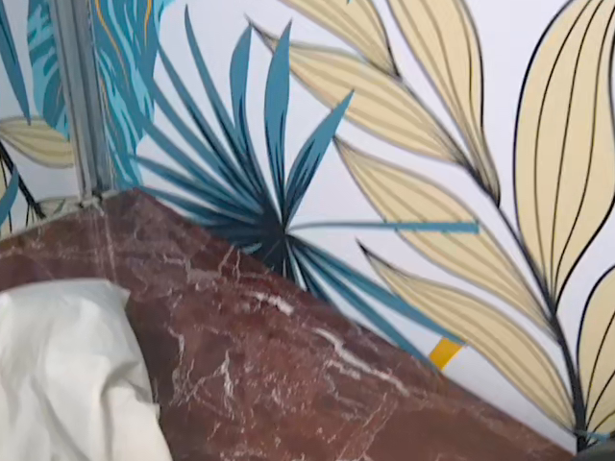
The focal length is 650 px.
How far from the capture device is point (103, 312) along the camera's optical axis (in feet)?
1.752

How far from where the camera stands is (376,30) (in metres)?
0.560

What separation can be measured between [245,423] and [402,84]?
29.3 cm

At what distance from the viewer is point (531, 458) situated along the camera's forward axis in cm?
53.0

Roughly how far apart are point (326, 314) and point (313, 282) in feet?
0.128

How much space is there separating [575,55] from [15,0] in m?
0.590

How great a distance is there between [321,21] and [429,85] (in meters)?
0.114

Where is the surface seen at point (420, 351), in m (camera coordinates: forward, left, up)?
(0.630, -0.112, -0.114)

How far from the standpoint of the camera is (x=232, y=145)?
712 millimetres

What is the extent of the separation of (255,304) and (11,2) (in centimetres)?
40.5

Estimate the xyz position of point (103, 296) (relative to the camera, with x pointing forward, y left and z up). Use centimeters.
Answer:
(55.8, 17.6, -5.6)

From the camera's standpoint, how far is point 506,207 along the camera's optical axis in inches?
20.81

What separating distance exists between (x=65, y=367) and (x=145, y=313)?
169mm

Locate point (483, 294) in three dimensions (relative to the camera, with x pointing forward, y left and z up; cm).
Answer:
(56.6, -15.4, -5.6)

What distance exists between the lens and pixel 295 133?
64.9 cm

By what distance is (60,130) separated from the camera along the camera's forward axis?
0.848 metres

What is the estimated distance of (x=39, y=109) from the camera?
0.816 m

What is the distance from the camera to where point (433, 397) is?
583mm
